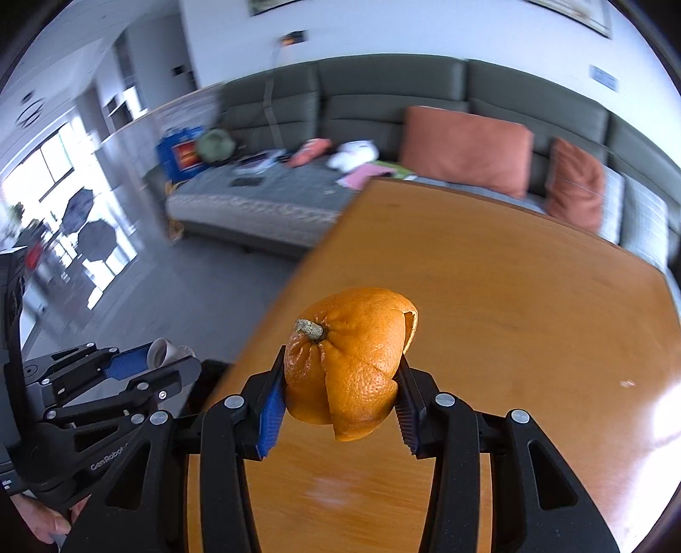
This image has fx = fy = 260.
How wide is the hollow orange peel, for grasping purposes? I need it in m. The hollow orange peel has a width of 0.042 metres.
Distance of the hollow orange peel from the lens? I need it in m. The hollow orange peel sits 0.083 metres from the camera.
